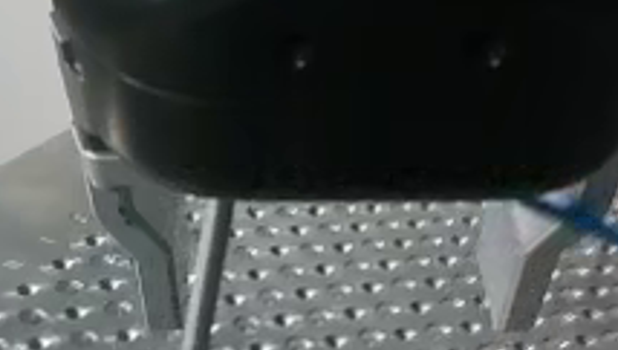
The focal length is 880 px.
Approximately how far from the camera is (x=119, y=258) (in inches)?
12.73

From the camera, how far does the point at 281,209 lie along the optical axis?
1.239 feet

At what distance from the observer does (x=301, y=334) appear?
1.000ft

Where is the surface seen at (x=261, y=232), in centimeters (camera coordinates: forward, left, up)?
(36.1, 2.0, -2.4)

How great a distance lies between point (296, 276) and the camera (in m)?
0.34

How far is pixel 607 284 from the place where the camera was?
0.38 m

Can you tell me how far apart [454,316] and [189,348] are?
11.8 cm

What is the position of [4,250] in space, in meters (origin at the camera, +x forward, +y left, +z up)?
(0.313, 0.111, -0.027)

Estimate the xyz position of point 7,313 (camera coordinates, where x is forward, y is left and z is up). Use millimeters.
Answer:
(283, 99, -45)

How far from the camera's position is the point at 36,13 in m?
1.44

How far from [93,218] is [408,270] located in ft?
0.42

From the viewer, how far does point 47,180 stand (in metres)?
0.36

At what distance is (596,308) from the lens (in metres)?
0.36

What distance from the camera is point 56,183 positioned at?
0.36 m

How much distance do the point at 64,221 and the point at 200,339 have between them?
4.22 inches
